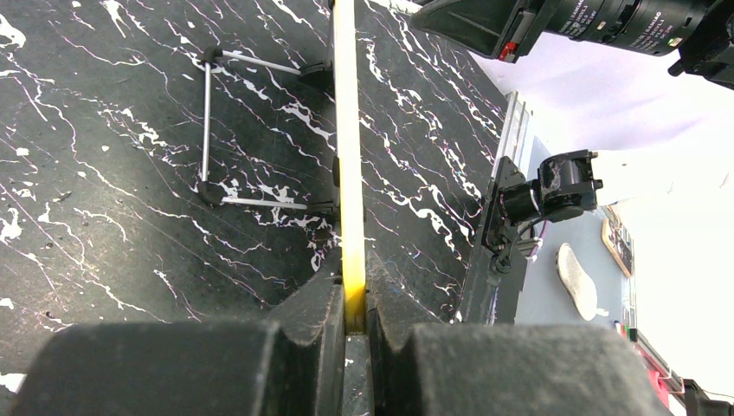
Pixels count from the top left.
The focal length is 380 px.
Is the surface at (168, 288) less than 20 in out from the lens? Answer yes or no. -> Yes.
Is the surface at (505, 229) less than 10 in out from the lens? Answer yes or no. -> No.
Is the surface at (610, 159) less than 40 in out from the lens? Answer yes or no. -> Yes.
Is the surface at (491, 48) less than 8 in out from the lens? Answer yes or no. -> No.
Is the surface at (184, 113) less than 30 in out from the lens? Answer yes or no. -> Yes.
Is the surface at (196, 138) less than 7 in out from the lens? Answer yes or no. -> No.
